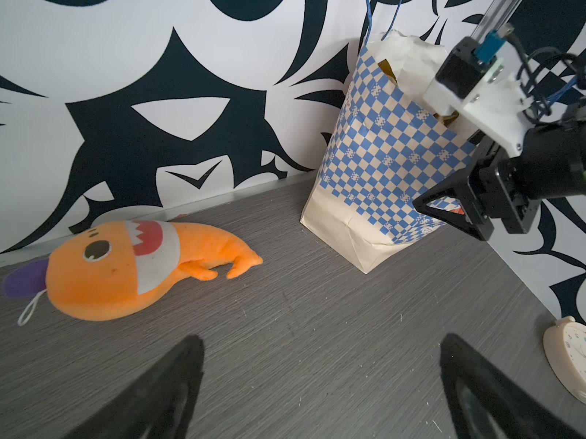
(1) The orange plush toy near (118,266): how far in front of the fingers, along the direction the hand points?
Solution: Looks like 14.1 cm.
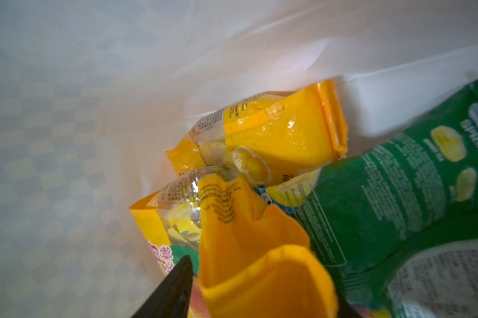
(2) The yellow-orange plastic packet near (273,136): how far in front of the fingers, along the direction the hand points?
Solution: Looks like 5.7 cm.
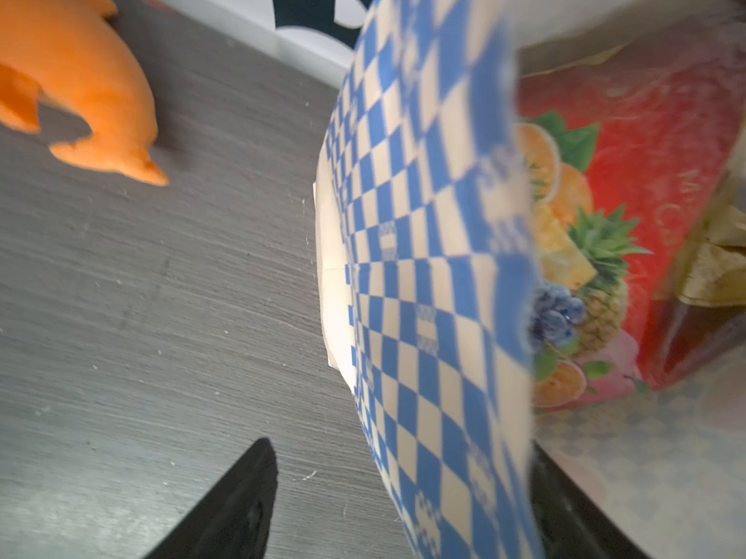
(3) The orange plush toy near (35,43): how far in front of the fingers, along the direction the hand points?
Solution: Looks like 16.8 cm.
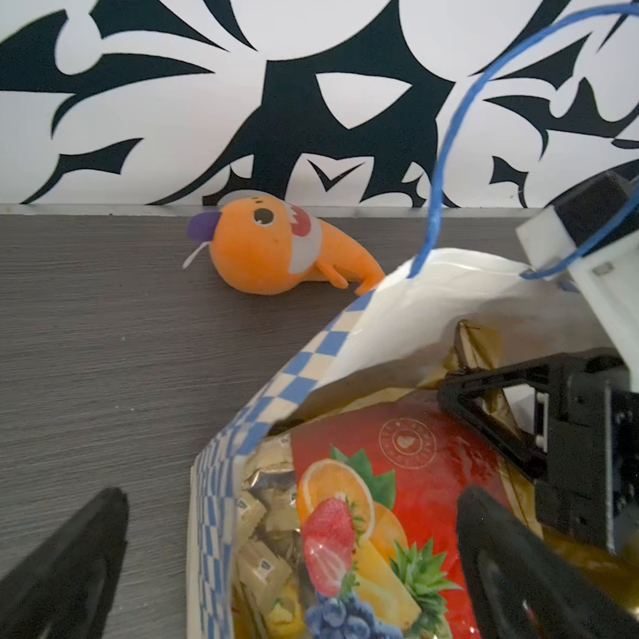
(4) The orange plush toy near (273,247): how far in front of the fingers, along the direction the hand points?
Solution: Looks like 28.6 cm.
